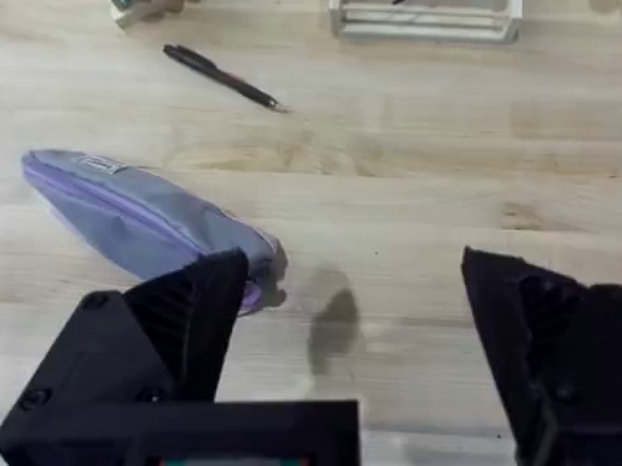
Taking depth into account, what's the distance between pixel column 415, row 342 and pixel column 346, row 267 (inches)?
3.5 in
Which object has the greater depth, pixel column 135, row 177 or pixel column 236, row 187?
Pixel column 236, row 187
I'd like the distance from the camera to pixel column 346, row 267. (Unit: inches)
16.9 in
